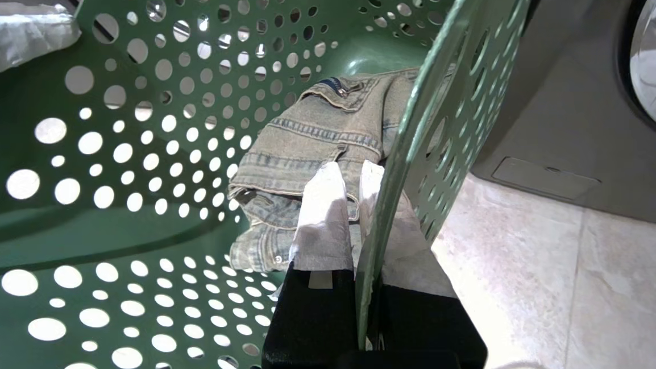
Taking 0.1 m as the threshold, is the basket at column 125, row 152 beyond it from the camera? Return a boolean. true
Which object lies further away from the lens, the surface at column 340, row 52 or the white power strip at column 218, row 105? white power strip not found
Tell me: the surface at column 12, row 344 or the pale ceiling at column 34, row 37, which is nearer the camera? no pale ceiling in view
